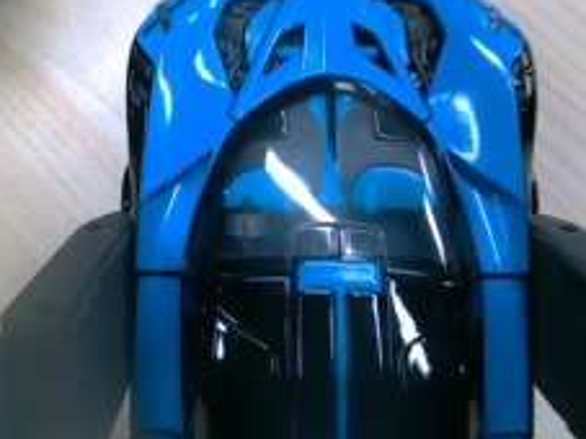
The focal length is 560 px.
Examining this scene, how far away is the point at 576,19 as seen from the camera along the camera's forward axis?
14.3 cm

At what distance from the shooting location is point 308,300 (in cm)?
7.5

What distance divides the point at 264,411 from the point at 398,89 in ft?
0.161

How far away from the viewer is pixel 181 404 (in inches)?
3.02

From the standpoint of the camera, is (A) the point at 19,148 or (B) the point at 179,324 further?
(A) the point at 19,148

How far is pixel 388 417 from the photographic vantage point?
7.4 centimetres

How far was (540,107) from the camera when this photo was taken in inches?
5.34

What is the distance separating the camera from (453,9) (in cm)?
8.6

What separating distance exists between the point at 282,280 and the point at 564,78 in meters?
0.101

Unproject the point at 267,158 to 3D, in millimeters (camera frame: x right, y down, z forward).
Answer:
(-4, -9, 80)

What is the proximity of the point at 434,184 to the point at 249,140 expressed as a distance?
0.089ft

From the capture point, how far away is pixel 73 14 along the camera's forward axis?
0.457ft

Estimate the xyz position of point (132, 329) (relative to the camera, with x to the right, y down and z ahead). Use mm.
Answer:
(-23, 16, 82)

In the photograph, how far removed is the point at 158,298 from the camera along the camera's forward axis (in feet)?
0.256

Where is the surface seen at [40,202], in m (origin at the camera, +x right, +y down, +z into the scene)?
(-0.058, -0.004, 0.126)

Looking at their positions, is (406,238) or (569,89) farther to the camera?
(569,89)

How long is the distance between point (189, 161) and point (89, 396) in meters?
0.034

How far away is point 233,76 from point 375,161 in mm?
25

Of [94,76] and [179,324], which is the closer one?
[179,324]

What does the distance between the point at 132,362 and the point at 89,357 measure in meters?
0.013

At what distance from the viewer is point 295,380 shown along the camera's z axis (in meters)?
0.074
